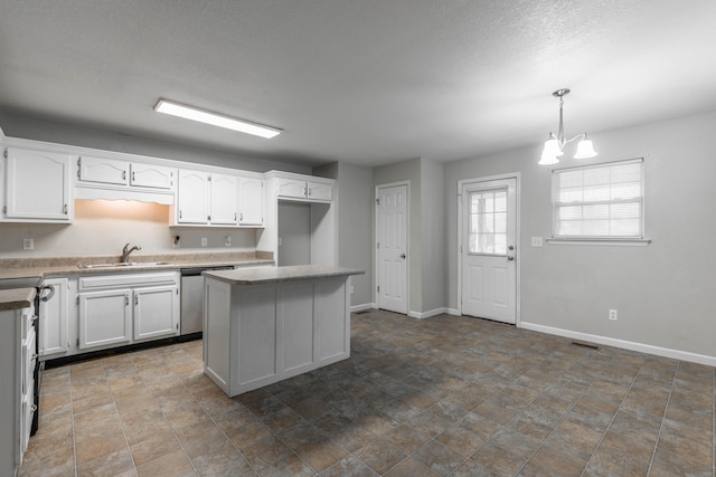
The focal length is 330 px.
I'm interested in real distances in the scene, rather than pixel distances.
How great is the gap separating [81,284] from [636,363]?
563cm

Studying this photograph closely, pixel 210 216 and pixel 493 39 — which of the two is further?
pixel 210 216

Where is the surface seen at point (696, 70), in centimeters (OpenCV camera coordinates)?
(251, -125, 248)

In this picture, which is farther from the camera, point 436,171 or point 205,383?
point 436,171

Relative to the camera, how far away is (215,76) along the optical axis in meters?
2.58

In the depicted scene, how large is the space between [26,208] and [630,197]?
637 cm

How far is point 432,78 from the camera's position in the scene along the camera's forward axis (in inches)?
103

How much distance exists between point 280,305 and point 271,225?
2.28m

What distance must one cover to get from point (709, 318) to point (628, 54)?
2.86 m

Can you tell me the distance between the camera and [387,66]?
96.1 inches

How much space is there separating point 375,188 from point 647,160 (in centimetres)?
361

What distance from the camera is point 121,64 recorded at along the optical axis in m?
2.39

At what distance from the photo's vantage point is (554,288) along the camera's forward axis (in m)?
4.35

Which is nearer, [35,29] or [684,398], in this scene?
[35,29]

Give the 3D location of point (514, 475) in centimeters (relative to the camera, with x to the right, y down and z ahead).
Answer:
(83, 126, 178)

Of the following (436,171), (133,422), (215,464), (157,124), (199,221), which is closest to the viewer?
(215,464)

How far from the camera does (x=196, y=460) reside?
1878 millimetres

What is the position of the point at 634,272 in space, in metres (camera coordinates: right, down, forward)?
(3.09, 0.38, 3.74)

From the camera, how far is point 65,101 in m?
3.03

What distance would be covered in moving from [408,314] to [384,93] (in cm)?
347

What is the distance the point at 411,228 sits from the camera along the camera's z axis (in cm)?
527

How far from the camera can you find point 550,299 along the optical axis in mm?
4379

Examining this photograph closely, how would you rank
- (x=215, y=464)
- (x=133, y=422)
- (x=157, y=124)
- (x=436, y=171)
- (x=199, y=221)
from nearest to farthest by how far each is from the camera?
(x=215, y=464), (x=133, y=422), (x=157, y=124), (x=199, y=221), (x=436, y=171)
